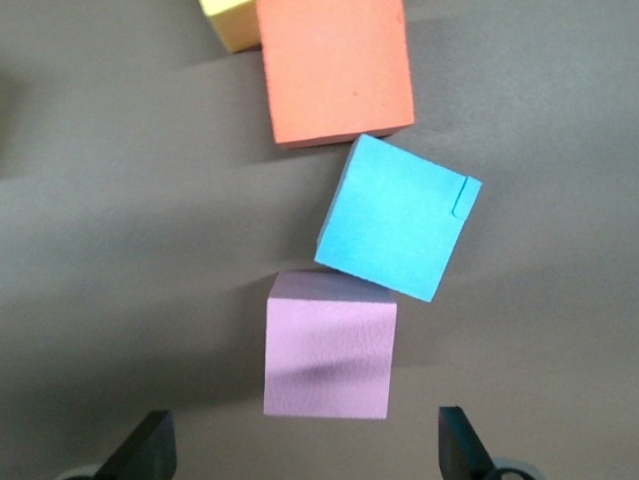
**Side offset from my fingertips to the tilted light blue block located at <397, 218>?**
Close to 1.5 inches to the right.

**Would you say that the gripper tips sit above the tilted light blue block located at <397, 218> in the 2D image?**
No.

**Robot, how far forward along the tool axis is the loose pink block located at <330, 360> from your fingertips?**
1.9 inches.

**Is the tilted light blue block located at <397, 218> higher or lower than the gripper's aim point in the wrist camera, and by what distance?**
2.8 inches up in the tool frame.

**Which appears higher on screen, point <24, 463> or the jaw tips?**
In the picture, the jaw tips appear higher than point <24, 463>.

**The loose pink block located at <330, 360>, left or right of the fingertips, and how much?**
Looks like 0.3 inches to the right.

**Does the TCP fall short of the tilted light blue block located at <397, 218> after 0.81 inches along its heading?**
yes

